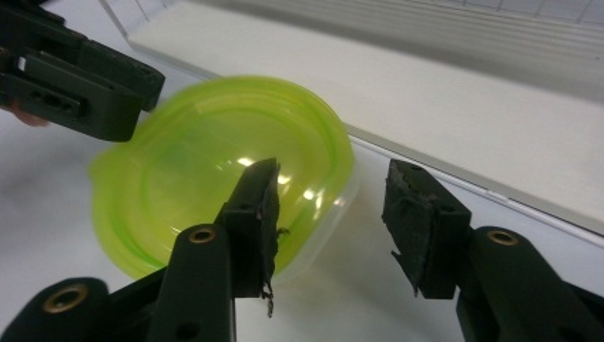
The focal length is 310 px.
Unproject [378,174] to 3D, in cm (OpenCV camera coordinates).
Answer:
(4.6, 0.2, 18.7)

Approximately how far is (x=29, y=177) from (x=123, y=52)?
5.95 inches

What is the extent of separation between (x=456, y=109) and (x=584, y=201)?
0.257 ft

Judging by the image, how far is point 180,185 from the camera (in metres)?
0.13

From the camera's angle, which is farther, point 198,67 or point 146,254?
point 198,67

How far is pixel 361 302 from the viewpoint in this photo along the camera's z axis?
0.15m

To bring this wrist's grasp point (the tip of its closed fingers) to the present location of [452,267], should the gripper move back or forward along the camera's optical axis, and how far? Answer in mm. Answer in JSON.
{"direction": "back", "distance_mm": 46}

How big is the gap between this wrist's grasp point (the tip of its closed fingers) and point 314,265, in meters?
0.06

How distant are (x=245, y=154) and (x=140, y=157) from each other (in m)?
0.04

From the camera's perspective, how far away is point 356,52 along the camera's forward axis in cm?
23.4

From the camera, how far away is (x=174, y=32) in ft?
0.95

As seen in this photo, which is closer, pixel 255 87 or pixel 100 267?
pixel 255 87

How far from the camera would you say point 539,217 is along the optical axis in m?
0.16

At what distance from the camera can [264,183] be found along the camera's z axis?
8.5 cm

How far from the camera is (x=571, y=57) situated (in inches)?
7.82

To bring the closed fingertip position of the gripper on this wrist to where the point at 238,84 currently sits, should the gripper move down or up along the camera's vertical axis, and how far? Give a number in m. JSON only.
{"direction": "up", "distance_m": 0.048}

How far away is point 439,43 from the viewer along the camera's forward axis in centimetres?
22.5

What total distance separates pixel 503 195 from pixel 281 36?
20.2cm

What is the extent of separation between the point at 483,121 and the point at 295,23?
0.17 metres

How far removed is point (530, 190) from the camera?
0.500 ft

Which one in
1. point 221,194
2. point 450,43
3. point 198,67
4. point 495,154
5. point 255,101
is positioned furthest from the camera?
point 198,67

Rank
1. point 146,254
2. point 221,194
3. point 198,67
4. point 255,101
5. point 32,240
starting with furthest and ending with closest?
point 198,67 > point 32,240 > point 255,101 > point 221,194 > point 146,254

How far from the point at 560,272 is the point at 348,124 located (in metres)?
0.13

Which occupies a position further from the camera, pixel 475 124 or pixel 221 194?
pixel 475 124

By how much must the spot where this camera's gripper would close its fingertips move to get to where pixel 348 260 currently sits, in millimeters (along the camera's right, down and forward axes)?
(15, 40, 47)

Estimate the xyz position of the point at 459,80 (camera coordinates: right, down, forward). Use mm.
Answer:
(103, -59, 202)

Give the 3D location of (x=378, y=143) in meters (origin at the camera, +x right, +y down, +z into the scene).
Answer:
(0.047, -0.017, 0.191)
